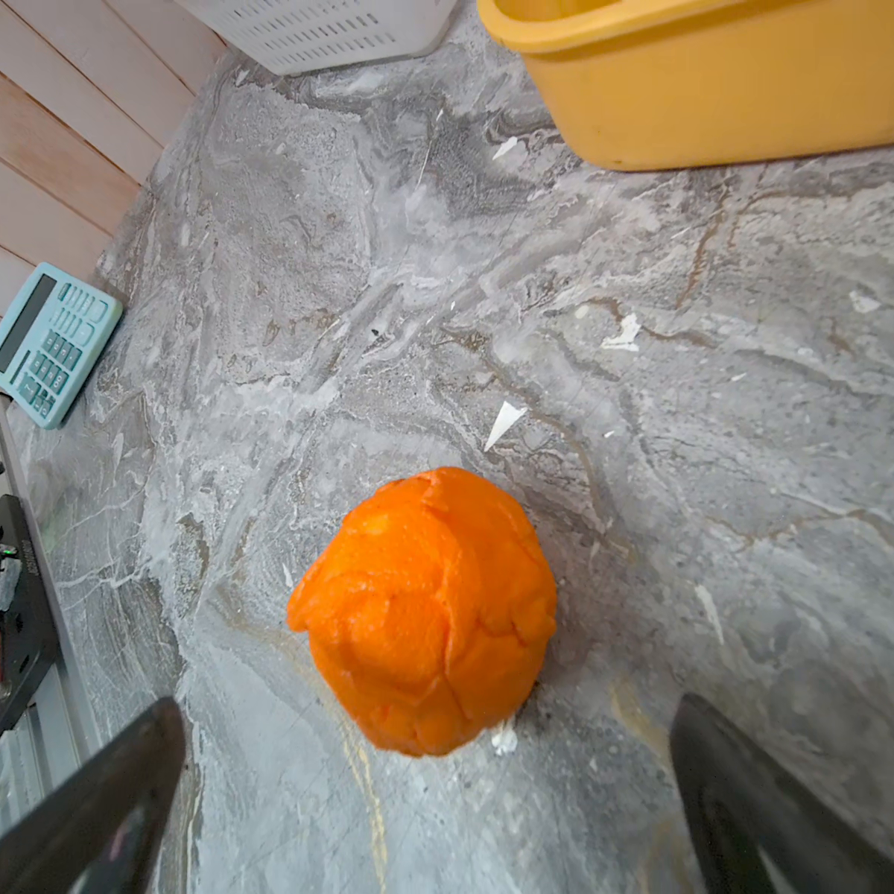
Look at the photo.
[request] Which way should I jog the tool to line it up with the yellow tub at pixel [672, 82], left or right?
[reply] right
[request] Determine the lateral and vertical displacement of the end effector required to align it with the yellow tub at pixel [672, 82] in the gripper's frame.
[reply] right 0.065 meters; up 0.109 meters
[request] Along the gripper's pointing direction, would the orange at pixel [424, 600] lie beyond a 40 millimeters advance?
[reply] no
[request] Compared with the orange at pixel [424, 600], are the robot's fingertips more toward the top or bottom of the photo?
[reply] bottom
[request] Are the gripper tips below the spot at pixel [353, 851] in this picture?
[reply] no
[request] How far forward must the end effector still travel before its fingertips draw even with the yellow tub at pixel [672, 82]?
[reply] approximately 0.102 meters
